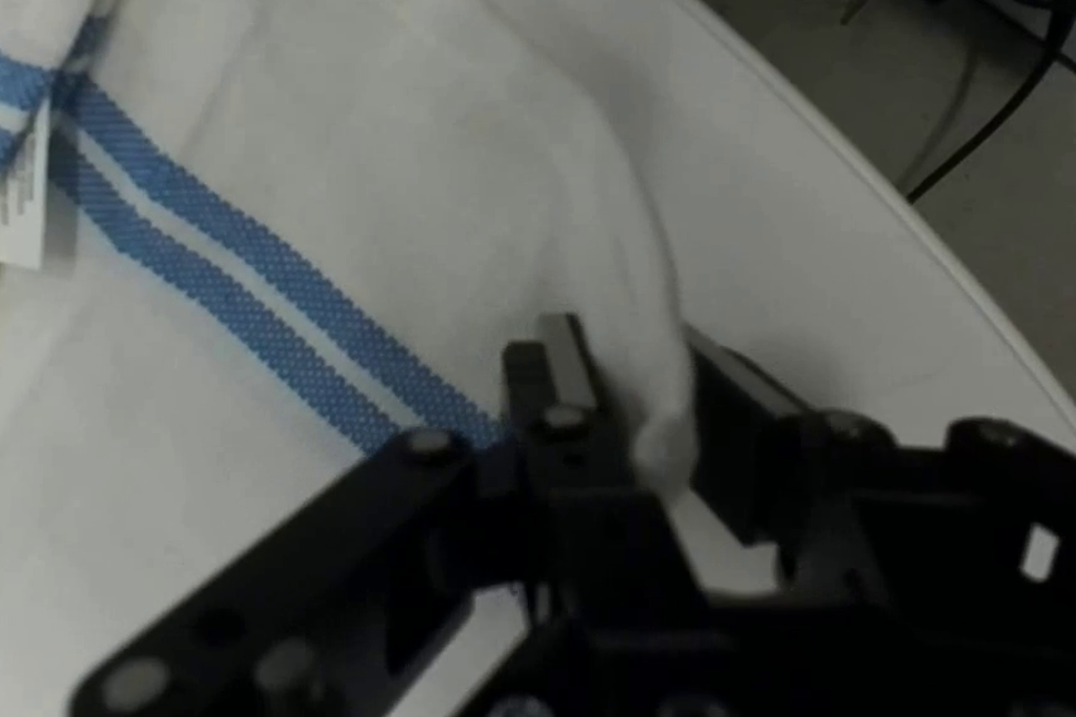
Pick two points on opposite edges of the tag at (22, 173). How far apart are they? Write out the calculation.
Actual size ≈ 3.2 cm
Edges: (7, 266), (31, 122)
Size in the image = √((31 - 7)² + (266 - 122)²) = 146 px
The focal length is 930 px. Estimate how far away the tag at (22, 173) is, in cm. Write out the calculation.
Depth = focal length × actual size / size in the image = 930 × 3.2 / 146 = 20.4 cm
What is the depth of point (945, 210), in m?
0.877
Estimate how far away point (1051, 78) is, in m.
0.824
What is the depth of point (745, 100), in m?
0.157
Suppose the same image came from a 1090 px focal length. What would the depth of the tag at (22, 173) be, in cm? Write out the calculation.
Depth = focal length × actual size / size in the image = 1090 × 3.2 / 146 = 23.9 cm
